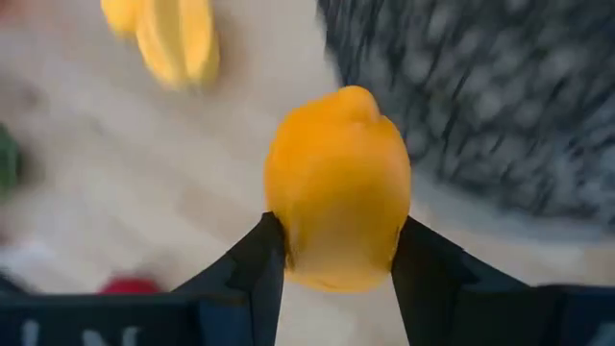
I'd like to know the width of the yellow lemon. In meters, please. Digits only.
0.04

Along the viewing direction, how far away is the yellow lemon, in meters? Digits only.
0.08

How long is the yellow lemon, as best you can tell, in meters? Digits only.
0.06

